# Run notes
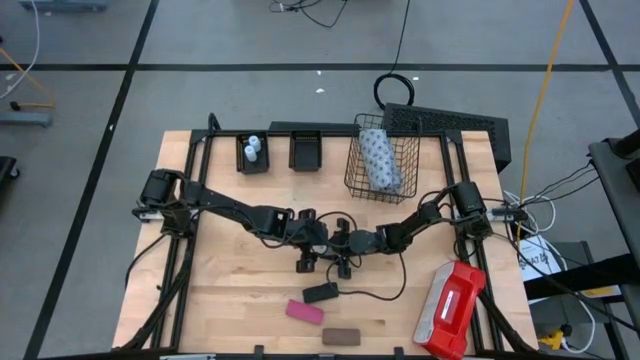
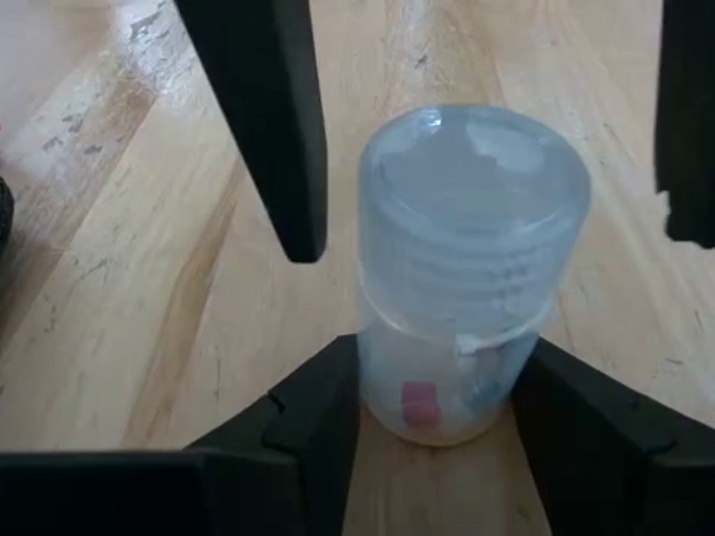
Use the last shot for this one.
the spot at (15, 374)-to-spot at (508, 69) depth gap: 75mm.
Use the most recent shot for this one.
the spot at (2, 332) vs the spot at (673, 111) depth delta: 57mm.
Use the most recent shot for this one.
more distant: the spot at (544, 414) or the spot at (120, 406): The spot at (120, 406).
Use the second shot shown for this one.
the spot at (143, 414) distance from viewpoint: 113mm.
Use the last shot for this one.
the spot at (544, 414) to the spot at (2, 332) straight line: 134mm.
